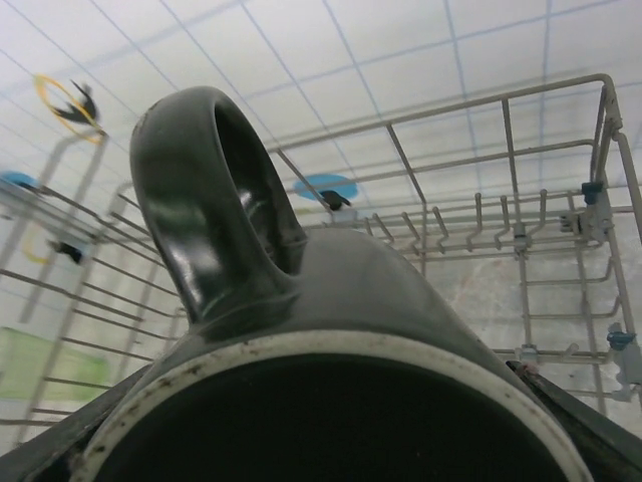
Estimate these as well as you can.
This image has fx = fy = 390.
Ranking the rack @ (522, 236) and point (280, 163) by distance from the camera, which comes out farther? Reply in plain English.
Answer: Ranking the rack @ (522, 236) and point (280, 163) by depth, the farther comes out as point (280, 163).
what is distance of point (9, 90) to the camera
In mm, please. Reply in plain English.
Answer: Looking through the camera, point (9, 90) is about 445 mm away.
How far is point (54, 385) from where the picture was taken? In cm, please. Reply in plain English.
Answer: The distance between the lens and point (54, 385) is 51.5 cm.
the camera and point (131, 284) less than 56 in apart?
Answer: yes
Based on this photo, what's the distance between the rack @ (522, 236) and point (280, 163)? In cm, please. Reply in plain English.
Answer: Going straight from the rack @ (522, 236) to point (280, 163) covers 27.7 cm.
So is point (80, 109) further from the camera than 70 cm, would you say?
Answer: no
